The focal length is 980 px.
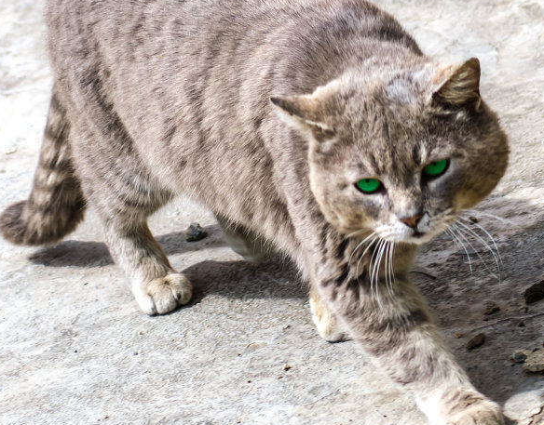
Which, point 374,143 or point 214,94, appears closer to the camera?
point 374,143

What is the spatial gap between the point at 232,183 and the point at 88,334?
0.91 meters

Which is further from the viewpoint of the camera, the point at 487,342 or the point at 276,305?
the point at 276,305

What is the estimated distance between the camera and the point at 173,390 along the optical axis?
3.37m

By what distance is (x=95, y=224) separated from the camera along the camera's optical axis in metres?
4.87

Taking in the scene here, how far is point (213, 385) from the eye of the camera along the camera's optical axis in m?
3.35

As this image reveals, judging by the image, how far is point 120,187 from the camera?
160 inches

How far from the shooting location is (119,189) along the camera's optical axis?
406 centimetres

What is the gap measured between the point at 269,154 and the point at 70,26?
3.97 feet

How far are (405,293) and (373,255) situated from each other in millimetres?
162

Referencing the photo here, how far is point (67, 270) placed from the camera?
4.40m

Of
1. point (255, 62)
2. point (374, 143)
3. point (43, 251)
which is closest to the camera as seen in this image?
point (374, 143)

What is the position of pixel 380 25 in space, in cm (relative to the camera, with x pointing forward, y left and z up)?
(335, -37, 63)

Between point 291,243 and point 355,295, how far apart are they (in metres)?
0.40

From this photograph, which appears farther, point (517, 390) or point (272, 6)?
point (272, 6)

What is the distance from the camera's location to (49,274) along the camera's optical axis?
435 cm

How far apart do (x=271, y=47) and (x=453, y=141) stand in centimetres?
77

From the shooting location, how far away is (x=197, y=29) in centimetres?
355

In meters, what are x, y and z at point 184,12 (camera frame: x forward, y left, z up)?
(3.61, 0.32, 0.73)

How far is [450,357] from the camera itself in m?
2.97

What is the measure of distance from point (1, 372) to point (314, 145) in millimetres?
1598

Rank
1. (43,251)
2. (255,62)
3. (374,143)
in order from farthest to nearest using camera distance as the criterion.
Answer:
(43,251), (255,62), (374,143)

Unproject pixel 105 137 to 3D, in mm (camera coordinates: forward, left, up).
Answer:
(4010, 682, 309)
